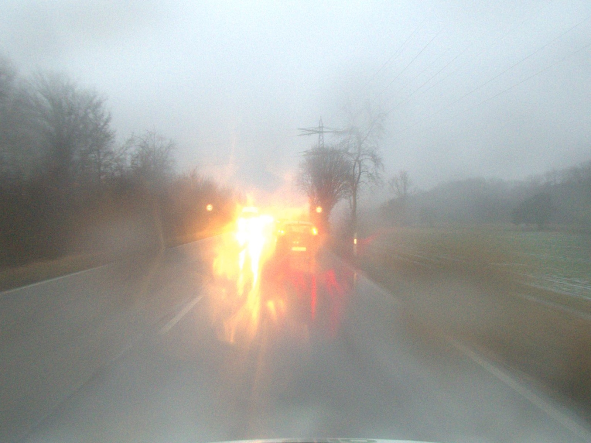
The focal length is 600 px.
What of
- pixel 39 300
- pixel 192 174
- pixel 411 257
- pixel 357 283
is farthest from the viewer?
pixel 192 174

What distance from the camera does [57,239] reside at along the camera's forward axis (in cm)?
2583

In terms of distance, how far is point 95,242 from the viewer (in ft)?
102

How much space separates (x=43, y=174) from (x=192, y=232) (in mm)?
32037

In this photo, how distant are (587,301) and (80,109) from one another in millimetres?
35250

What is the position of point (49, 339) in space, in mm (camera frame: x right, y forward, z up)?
(-3159, 7674, -1447)

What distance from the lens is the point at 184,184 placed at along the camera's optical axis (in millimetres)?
56833

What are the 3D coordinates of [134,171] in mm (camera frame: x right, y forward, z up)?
(-11754, 43631, 3503)

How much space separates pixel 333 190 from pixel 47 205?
1380 inches

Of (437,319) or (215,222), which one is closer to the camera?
(437,319)

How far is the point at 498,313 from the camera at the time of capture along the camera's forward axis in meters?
9.18

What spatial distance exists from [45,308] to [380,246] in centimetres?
1650

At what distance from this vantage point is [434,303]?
36.3 ft

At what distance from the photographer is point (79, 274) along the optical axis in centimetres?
1593

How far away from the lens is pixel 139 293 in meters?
12.1

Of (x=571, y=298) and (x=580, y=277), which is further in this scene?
(x=580, y=277)

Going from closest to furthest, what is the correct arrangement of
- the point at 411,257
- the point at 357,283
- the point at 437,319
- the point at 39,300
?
1. the point at 437,319
2. the point at 39,300
3. the point at 411,257
4. the point at 357,283

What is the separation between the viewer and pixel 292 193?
5720 centimetres

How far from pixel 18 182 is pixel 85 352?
764 inches

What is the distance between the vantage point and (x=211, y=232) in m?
57.3

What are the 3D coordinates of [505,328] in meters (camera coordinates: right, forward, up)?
(2.96, 8.42, -1.44)

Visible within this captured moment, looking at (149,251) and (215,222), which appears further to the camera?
(215,222)

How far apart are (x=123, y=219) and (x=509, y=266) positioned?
1012 inches
